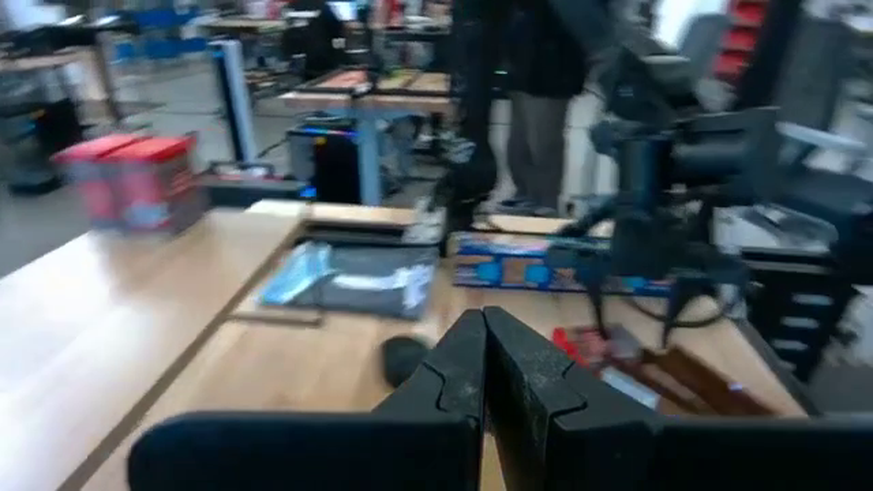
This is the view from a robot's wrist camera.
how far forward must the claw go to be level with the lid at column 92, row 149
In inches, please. Approximately 11.8 inches.
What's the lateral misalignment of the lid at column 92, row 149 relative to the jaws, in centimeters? Best guess: 32.2 centimeters to the left.
